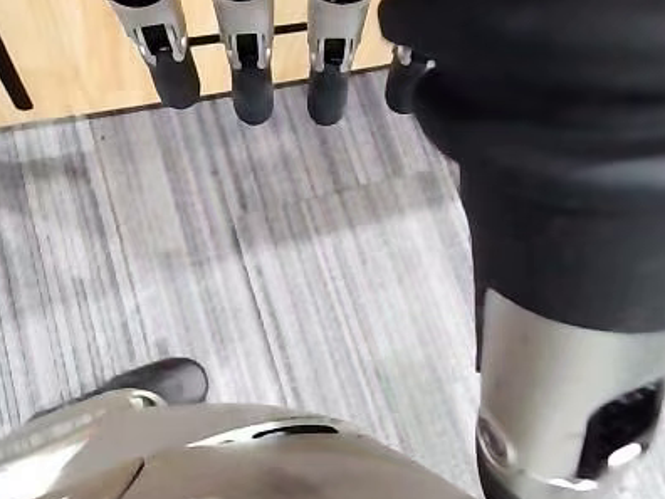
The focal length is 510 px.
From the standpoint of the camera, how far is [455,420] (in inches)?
26.06

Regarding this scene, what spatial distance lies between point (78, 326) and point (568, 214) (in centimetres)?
62.3

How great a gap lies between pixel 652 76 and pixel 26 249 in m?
0.671

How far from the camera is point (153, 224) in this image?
628 millimetres

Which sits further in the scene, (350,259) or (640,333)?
(350,259)

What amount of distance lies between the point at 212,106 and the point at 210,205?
142 mm

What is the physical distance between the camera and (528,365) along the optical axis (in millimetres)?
78

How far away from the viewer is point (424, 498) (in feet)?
0.365

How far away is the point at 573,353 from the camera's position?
7.3cm

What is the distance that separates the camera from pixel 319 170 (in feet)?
2.287

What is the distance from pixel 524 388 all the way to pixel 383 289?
60.1 centimetres

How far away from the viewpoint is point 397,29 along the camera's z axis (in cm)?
6.8

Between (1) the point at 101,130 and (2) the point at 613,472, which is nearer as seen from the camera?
(2) the point at 613,472

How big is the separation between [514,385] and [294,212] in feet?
1.978

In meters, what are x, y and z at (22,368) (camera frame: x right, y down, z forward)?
(-0.355, 0.136, 0.566)

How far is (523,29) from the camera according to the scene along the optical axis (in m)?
0.055

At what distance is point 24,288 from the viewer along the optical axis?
1.911ft

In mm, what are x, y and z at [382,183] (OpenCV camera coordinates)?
(69, -93, 714)

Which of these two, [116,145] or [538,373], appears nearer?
[538,373]

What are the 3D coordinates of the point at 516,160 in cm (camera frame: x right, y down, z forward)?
(2.2, -1.1, 6.3)
